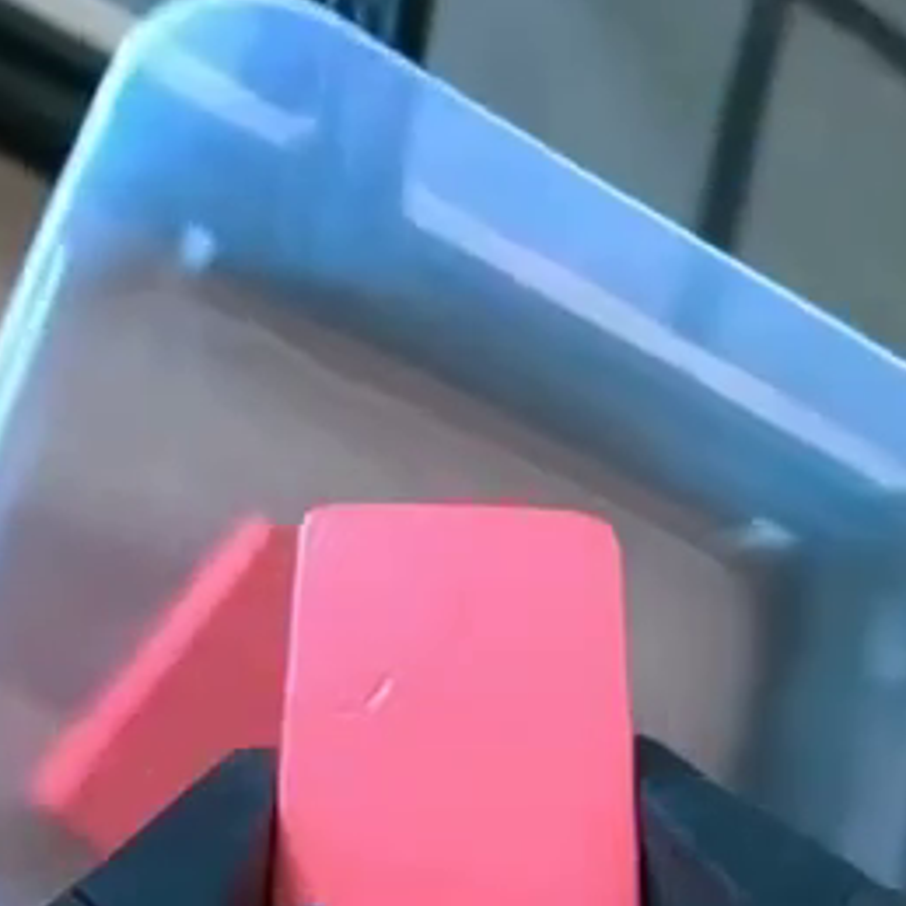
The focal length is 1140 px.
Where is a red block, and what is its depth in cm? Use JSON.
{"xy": [456, 862], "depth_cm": 8.8}
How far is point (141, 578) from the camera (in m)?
0.226
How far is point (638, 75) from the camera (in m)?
1.476
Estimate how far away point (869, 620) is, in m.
0.264
